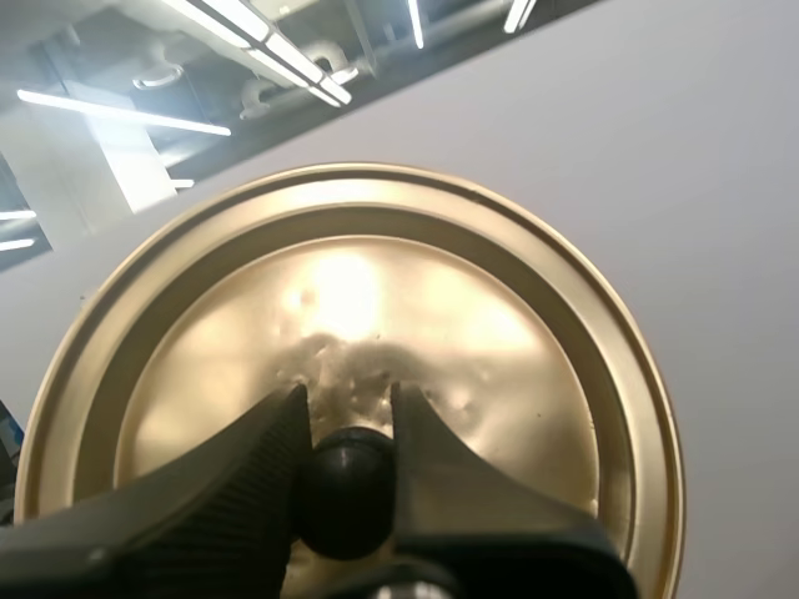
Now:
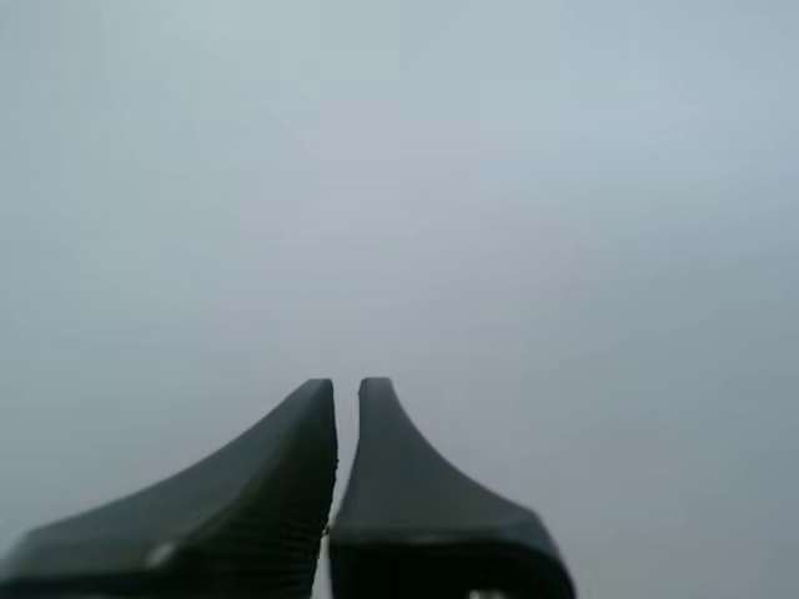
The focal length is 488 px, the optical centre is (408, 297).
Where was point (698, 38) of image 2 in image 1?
[649, 112]
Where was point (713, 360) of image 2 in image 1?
[706, 355]
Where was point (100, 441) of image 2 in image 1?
hidden
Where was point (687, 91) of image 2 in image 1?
[648, 158]
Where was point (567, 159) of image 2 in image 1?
[564, 235]
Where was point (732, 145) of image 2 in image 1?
[692, 192]
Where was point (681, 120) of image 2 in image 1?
[648, 182]
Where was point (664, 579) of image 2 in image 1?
[697, 510]
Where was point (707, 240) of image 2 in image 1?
[685, 269]
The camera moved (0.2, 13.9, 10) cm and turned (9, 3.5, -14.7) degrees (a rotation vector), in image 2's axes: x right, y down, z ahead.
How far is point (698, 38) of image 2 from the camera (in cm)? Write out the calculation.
In image 1: (649, 112)
Lens distortion: small
Corrected for the turn = (649, 112) rotated by (-9, -3.5, 14.7) degrees = (632, 257)
Shift in y = 257 - 38 = 219 px
Pixels from centre = 257 - 297 = -40 px
Depth = (focal length × move down - pixels from centre × move ahead) / shift = (488 × 13.9 - (-40) × 10) / 219 = (6783.2 - (-400)) / 219 = 7183.2 / 219 = 32.8 cm
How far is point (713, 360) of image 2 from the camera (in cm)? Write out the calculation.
In image 1: (706, 355)
Lens distortion: small
Corrected for the turn = (706, 355) rotated by (-9, -3.5, 14.7) degrees = (644, 503)
Shift in y = 503 - 360 = 143 px
Pixels from centre = 503 - 297 = 206 px
Depth = (focal length × move down - pixels from centre × move ahead) / shift = (488 × 13.9 - 206 × 10) / 143 = (6783.2 - 2060) / 143 = 4723.2 / 143 = 33.0 cm
